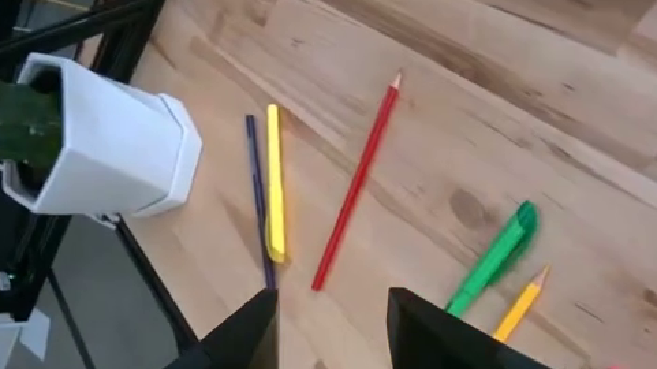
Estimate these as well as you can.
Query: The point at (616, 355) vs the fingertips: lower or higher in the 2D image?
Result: lower
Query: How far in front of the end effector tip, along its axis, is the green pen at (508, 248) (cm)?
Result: 13.9cm
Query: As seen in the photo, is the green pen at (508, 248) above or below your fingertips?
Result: above
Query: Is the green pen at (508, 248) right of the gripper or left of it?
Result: right
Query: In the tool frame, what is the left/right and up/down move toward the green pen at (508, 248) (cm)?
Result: right: 11.1cm, down: 4.2cm
